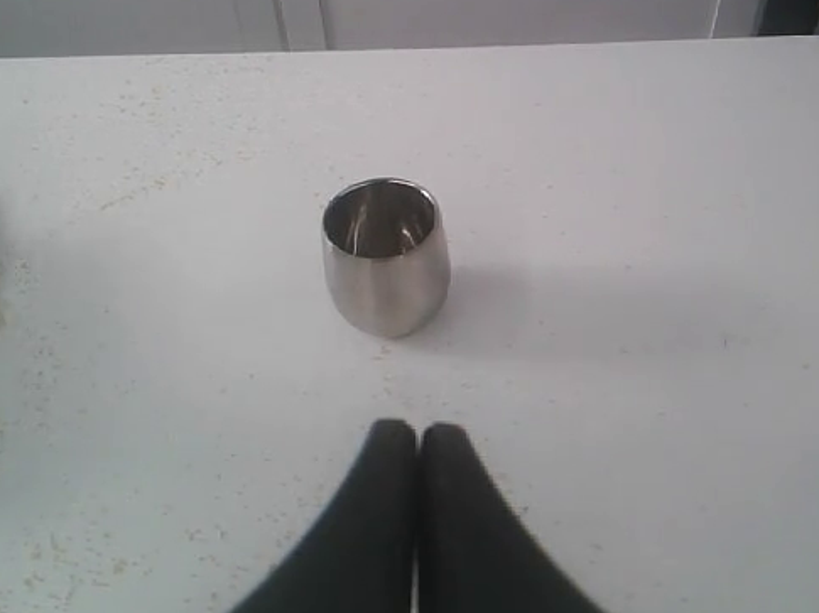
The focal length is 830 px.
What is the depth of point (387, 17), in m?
1.14
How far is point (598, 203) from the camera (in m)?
0.57
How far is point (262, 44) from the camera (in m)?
1.18
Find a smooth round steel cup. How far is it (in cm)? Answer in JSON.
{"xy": [384, 240], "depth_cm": 50.4}
